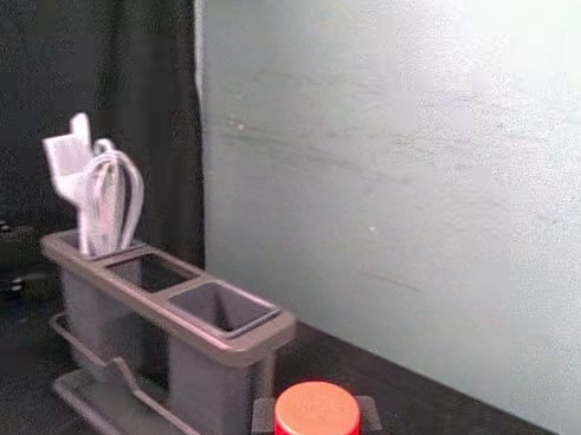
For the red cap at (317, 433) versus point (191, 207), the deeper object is point (191, 207).
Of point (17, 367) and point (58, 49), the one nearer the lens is point (17, 367).
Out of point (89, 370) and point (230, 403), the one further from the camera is point (89, 370).
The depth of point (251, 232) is 1.049 m.
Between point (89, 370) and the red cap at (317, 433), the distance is 0.397 m.
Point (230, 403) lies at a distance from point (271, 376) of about 0.031 m.
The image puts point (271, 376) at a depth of 0.297 m.
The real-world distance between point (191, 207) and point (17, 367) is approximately 0.635 m.
